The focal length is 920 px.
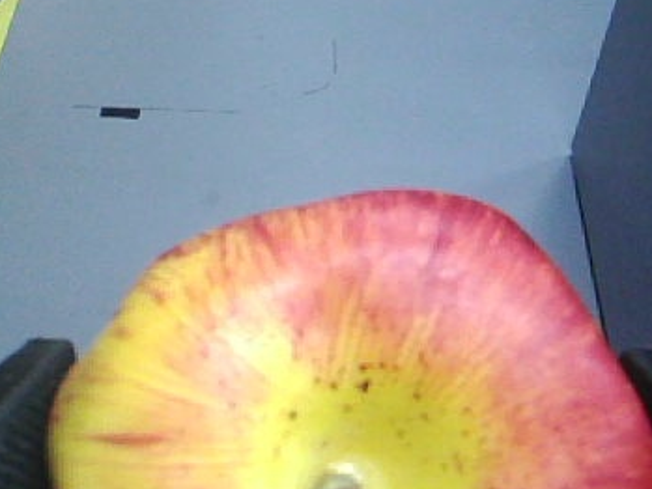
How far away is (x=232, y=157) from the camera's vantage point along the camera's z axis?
1.43m

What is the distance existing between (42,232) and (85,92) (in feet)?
0.93

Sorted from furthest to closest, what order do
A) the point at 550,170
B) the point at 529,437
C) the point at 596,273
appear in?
the point at 550,170 → the point at 596,273 → the point at 529,437

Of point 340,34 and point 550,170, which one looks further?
point 340,34

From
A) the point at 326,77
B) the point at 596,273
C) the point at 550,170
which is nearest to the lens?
the point at 596,273

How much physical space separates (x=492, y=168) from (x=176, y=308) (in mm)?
1328

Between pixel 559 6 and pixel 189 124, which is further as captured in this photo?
pixel 559 6

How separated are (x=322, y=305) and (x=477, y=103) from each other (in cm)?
141.3

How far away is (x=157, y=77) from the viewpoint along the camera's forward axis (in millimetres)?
1535

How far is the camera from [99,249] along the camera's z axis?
1.34 metres

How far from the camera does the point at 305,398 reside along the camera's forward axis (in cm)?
10.8

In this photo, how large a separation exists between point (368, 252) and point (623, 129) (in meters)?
1.11

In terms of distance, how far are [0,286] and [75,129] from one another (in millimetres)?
296

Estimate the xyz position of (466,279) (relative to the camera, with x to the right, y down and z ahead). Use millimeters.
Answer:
(17, 4, 113)

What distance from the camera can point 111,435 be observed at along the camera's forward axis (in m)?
0.11

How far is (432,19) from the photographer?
5.243ft

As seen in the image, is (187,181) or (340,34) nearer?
(187,181)

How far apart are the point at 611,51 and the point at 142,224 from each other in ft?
2.31

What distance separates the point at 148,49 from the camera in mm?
1573

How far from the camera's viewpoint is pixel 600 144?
1.25 m

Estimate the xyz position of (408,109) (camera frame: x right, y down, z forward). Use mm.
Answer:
(133, -220, 1478)

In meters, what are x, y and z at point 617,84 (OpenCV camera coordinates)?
(0.376, -0.206, 1.171)

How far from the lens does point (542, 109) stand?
1.47m
